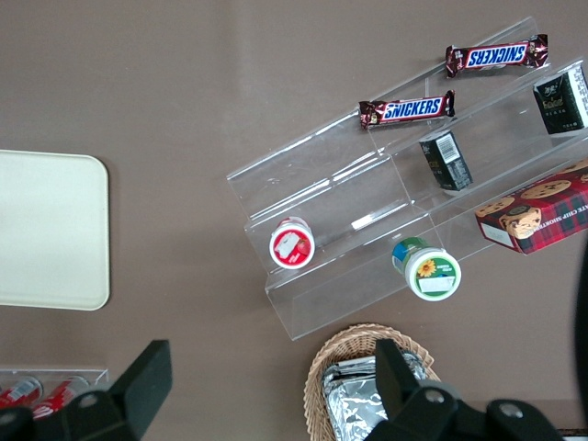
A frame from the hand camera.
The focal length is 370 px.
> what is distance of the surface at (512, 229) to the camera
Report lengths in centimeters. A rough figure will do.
Somewhere near 36 centimeters.
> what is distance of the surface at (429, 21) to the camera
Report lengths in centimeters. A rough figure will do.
Somewhere near 53 centimeters.
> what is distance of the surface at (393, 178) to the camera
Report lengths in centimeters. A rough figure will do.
Somewhere near 57 centimeters.
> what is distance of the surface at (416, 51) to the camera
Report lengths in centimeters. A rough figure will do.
Somewhere near 54 centimeters.
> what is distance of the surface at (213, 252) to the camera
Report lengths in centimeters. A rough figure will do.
Somewhere near 59 centimeters.
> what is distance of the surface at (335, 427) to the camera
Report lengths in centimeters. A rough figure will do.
Somewhere near 54 centimeters.
